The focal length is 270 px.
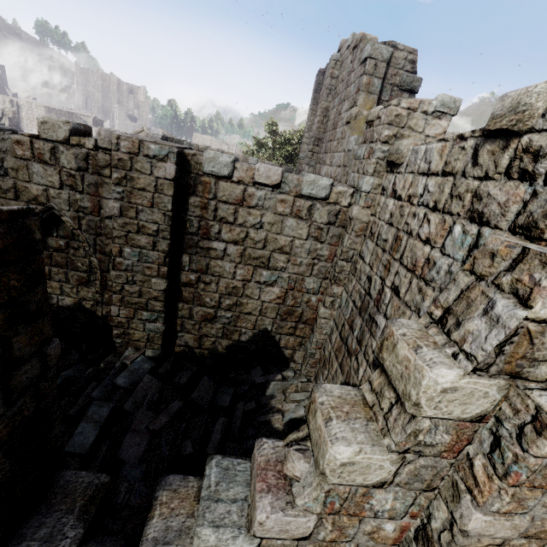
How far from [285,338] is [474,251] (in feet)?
18.4

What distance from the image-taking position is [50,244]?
22.7 feet

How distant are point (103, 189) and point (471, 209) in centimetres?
693

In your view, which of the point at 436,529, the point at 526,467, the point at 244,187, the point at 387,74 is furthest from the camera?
the point at 387,74

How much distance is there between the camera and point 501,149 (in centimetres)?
300

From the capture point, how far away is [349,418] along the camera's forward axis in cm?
259

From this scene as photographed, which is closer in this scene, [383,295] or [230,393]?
[383,295]

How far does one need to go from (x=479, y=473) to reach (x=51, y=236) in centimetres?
893

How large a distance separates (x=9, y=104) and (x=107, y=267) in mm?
47879

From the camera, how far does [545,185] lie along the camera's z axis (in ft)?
8.06

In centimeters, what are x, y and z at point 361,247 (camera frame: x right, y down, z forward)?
(204, -60, 632)

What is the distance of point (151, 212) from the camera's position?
605 cm

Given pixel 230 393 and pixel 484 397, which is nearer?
pixel 484 397

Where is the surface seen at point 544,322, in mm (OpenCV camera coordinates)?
(1831, 332, 1846)

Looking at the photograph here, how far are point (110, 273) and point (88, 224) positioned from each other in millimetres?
1245

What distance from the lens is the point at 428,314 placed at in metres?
2.63

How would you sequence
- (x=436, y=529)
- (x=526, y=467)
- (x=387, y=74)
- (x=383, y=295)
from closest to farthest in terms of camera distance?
(x=526, y=467) → (x=436, y=529) → (x=383, y=295) → (x=387, y=74)

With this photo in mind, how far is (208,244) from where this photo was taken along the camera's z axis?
22.1 feet

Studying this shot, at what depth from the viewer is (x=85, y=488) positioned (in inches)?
129

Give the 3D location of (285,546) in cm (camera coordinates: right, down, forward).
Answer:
(13, 285, 286)

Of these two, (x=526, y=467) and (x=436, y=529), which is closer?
(x=526, y=467)

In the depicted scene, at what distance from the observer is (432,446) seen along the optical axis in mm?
2312

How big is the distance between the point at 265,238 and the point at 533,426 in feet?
18.2
